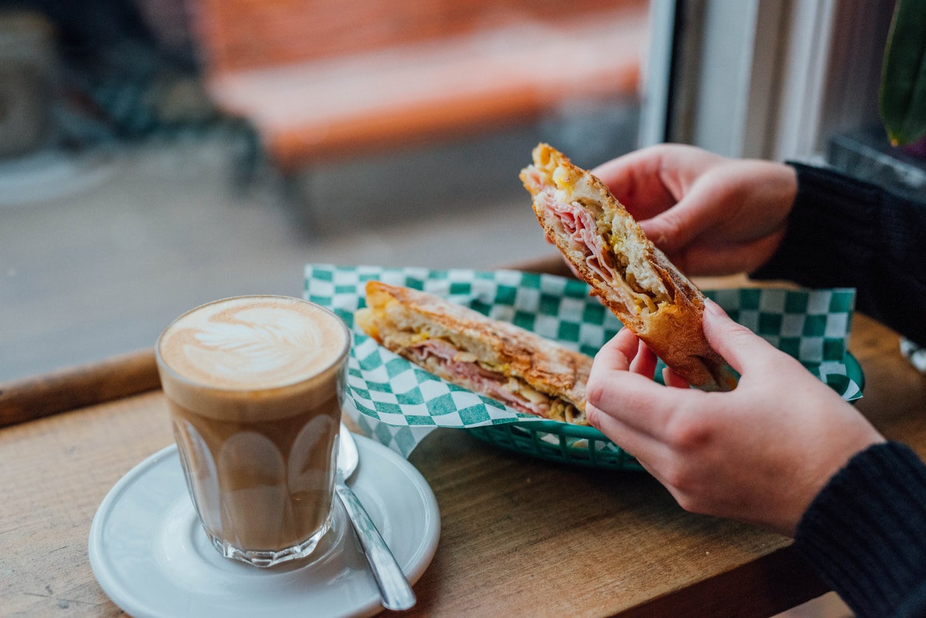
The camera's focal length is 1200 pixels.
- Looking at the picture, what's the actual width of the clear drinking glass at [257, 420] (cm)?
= 6.8
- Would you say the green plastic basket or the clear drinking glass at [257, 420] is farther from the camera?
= green plastic basket
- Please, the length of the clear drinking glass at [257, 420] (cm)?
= 10.9
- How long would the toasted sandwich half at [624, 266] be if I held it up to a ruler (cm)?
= 14.6
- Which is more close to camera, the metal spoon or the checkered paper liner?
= metal spoon
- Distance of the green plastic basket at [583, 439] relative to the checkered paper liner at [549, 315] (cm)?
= 15.0
